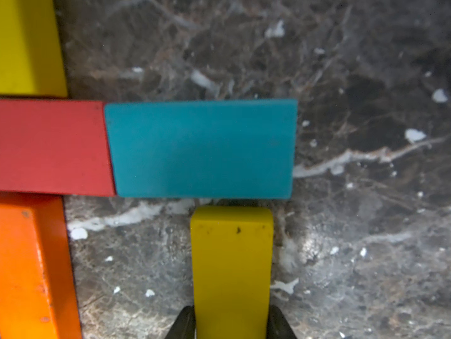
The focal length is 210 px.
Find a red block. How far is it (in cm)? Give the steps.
Location: (30, 145)
Endpoints: (23, 191), (25, 99)
Apparent span = √((25 − 23)² + (191 − 99)²) = 92 px
Actual span ≈ 3.0 cm
Depth = focal length × actual span ÷ apparent span = 210 × 3.0 ÷ 92 = 6.8 cm
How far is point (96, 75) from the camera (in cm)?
7.8
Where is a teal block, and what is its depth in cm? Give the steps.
Location: (199, 148)
Endpoints: (110, 149), (294, 149)
Apparent span = 294 − 110 = 184 px
Actual span ≈ 5.9 cm
Depth = focal length × actual span ÷ apparent span = 210 × 5.9 ÷ 184 = 6.7 cm
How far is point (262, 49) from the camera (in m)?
0.072
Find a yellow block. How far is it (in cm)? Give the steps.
Location: (230, 232)
Endpoints: (194, 290), (269, 290)
Apparent span = 269 − 194 = 75 px
Actual span ≈ 2.9 cm
Depth = focal length × actual span ÷ apparent span = 210 × 2.9 ÷ 75 = 8.1 cm
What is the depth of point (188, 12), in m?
0.071
